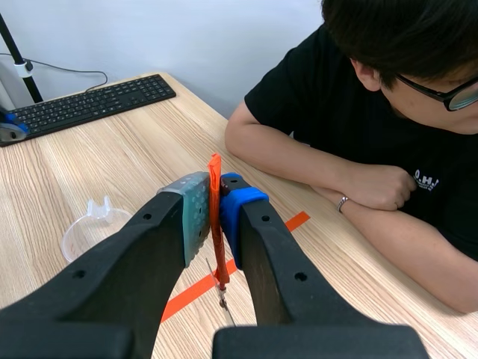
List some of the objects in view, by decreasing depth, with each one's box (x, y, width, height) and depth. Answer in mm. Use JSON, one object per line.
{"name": "black metal pole", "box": [0, 13, 43, 90], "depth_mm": 743}
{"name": "black keyboard", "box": [10, 75, 166, 66], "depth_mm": 672}
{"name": "clear plastic bowl", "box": [61, 196, 71, 67], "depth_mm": 504}
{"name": "orange tape strip", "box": [161, 212, 149, 110], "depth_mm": 417}

